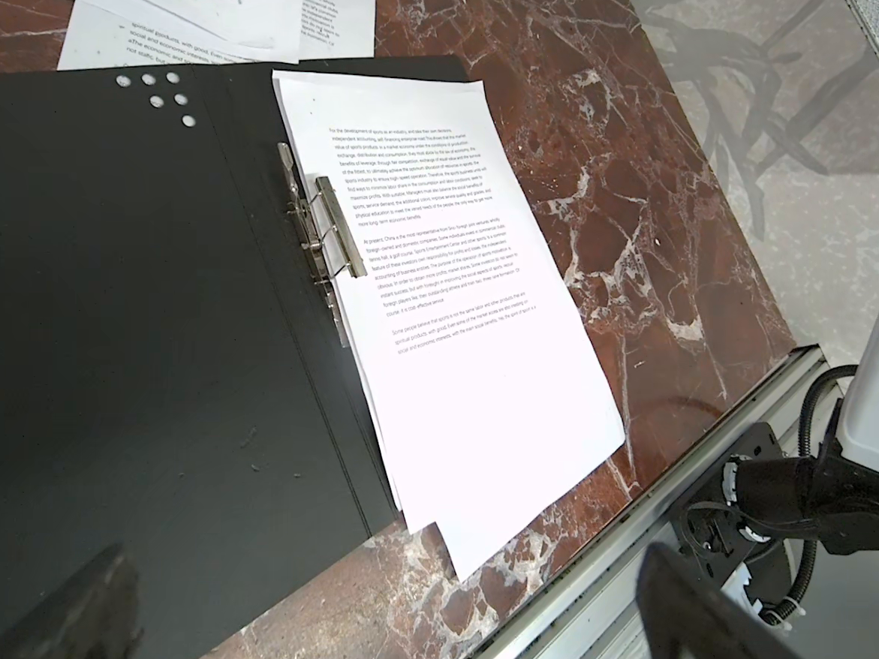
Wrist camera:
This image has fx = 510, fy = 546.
Prompt: If a vertical line through the gripper splits the frame and I delete the piece lacking the metal clip, is it the right or left piece that gets deleted?
Response: Right

Prompt: Suppose the metal clip were carried across to the other side of the gripper. Would the gripper then be to the right of it, as the camera sees it?
Response: No

